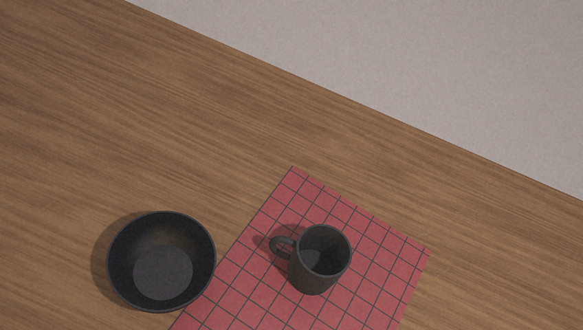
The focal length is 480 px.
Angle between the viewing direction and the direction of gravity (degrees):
35 degrees
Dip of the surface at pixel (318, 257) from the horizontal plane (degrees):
0 degrees
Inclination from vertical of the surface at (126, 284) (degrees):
41 degrees
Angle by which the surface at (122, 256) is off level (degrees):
54 degrees
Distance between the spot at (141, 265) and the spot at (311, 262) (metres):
0.238 m
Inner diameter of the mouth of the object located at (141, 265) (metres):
0.132 m
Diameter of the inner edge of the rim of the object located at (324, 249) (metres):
0.070 m
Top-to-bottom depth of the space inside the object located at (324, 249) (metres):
0.075 m
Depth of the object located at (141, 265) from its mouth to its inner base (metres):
0.048 m
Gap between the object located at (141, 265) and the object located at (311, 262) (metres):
0.075 m
